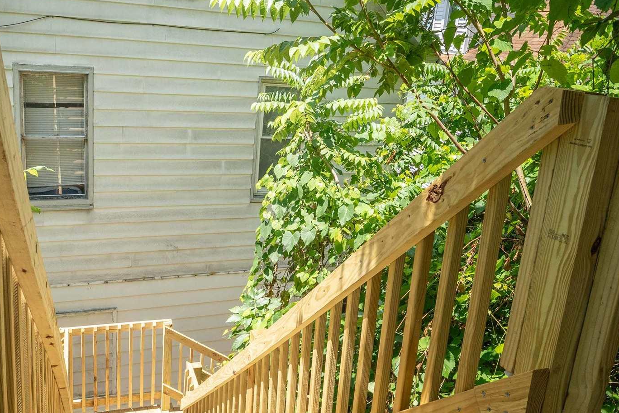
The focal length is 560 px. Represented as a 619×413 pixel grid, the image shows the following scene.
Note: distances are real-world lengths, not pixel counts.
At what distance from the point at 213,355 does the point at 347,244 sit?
2.85 meters

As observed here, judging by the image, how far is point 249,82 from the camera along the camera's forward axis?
6.21 metres

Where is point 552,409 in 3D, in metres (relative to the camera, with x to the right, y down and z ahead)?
(0.48, 0.40, 1.15)

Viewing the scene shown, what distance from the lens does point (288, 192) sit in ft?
13.2

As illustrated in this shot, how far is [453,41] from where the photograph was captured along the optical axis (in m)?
2.72

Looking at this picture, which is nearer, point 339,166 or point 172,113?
point 339,166

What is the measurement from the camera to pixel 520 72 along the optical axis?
340cm

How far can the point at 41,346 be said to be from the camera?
2.08m

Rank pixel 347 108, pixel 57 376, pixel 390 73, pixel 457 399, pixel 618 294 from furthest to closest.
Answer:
pixel 347 108, pixel 390 73, pixel 57 376, pixel 457 399, pixel 618 294

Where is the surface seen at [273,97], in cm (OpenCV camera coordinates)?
(-42, -122, 608)

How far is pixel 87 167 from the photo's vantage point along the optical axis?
19.2 ft

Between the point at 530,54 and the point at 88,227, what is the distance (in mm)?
4842

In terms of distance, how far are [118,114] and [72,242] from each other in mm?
1450

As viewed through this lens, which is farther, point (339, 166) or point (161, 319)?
point (161, 319)

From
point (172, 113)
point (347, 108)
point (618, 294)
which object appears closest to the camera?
point (618, 294)

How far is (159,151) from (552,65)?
4.74m

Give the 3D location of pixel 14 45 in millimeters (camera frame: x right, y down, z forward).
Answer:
(-2846, -1552, 5172)

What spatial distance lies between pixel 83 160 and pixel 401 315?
13.1ft

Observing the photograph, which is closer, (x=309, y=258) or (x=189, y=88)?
(x=309, y=258)

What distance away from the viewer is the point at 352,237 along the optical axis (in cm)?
380

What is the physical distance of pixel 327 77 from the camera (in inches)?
137

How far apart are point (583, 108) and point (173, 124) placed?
5371 millimetres

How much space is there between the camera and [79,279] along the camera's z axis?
6012 millimetres
